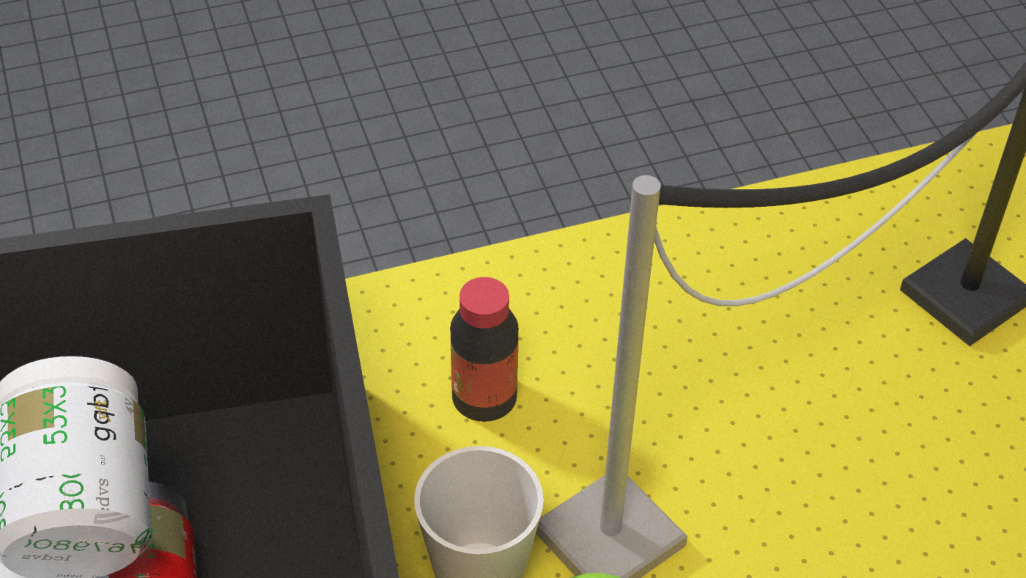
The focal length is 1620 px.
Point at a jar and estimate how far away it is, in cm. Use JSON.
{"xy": [72, 469], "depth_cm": 78.9}
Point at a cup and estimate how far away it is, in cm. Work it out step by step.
Location: (478, 513)
Edges: (416, 511), (541, 511)
Apparent span = 541 - 416 = 125 px
Real span ≈ 6.9 cm
Depth = focal length × real span / apparent span = 1620 × 6.9 / 125 = 89.4 cm
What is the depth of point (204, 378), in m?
1.01
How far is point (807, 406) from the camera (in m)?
1.05
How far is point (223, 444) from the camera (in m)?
1.02
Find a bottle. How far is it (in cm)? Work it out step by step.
Location: (484, 351)
Edges: (451, 349), (517, 349)
Apparent span = 517 - 451 = 66 px
Real span ≈ 4.1 cm
Depth = focal length × real span / apparent span = 1620 × 4.1 / 66 = 100.6 cm
